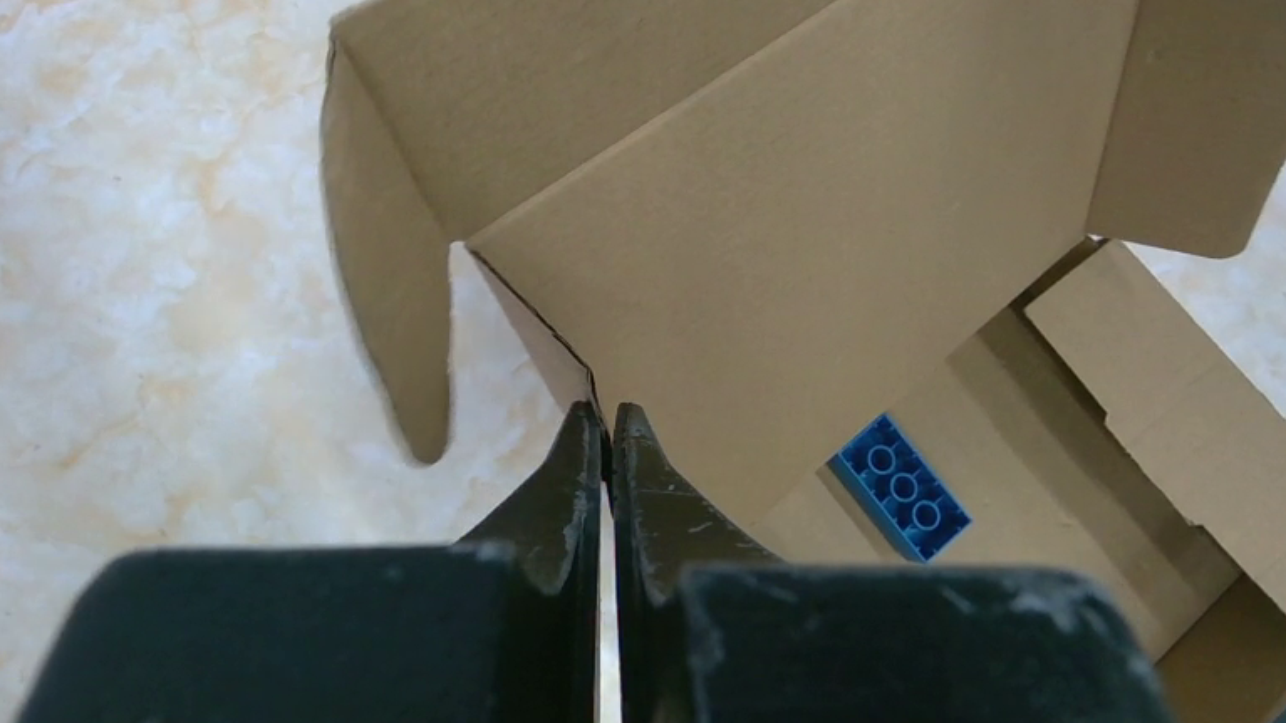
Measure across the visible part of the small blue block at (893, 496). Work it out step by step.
Actual span: about 3.7 cm
Opposite edges: (870, 516), (929, 468)
Span in pixels = sqrt((929 - 870)^2 + (516 - 468)^2) = 76 px
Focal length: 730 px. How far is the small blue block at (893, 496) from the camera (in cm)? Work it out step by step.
Depth = focal length * actual span / span in pixels = 730 * 3.7 / 76 = 35.5 cm
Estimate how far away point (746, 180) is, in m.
0.193
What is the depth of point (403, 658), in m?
0.031
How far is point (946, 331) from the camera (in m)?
0.293
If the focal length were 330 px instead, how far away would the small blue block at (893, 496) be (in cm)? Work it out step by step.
Depth = focal length * actual span / span in pixels = 330 * 3.7 / 76 = 16.1 cm
